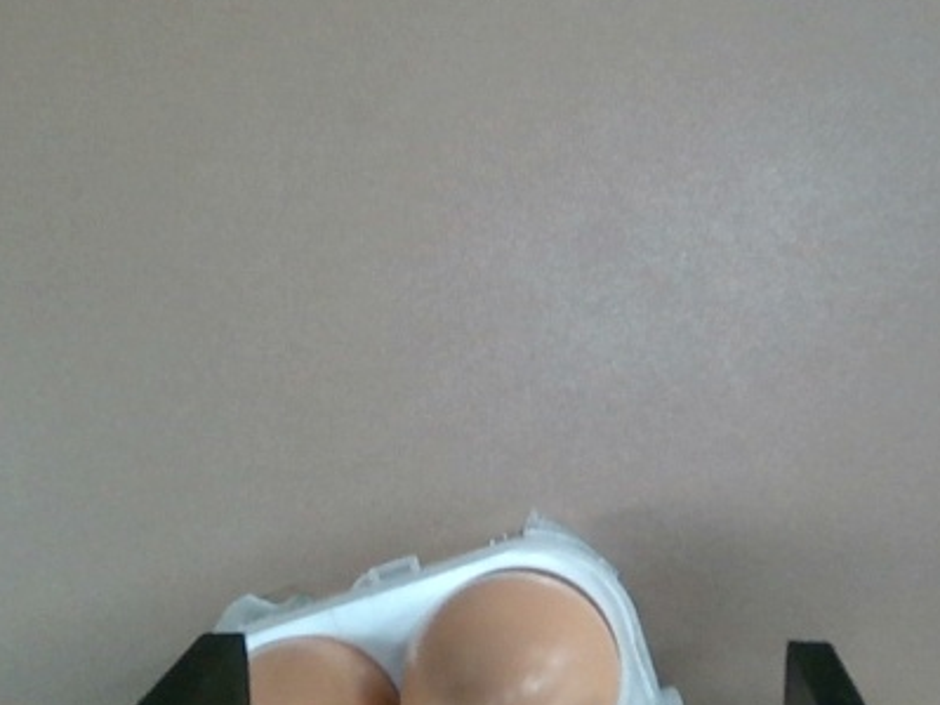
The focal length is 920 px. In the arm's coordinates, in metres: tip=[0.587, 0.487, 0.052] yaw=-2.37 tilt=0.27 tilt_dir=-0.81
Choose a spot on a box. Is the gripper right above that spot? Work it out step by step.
Box: at (627, 644)
Spot straight below the gripper: (527, 650)
Gap right in the image ~ 0.021 m
Gap up in the image ~ -0.005 m
Image right, in the arm's axes = (cos(yaw), sin(yaw)) = (cos(-2.37), sin(-2.37)) = (-0.717, -0.697)
Image up, in the arm's axes = (-sin(yaw), cos(yaw)) = (0.697, -0.717)
Move = gap right * image right + gap up * image up = 0.021 * (-0.717, -0.697) + (-0.005) * (0.697, -0.717) = (-0.019, -0.011) m
New position = tip + move = (0.587, 0.487) + (-0.019, -0.011) = (0.568, 0.476) m
Length of the move = sqrt((-0.019)**2 + (-0.011)**2) = 0.022 m
Lined up (within 0.02 m)? 0.022 >= 0.02, so no
